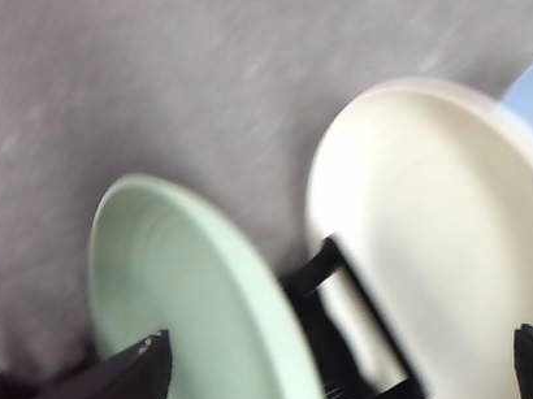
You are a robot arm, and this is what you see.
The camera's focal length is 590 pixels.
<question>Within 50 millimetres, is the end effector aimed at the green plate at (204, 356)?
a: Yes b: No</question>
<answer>b: No</answer>
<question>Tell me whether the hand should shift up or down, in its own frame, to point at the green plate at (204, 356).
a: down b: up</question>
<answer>a: down</answer>
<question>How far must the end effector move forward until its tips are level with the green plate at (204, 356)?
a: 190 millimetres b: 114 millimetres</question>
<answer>b: 114 millimetres</answer>
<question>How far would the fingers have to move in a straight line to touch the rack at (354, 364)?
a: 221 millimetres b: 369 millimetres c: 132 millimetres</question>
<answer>a: 221 millimetres</answer>
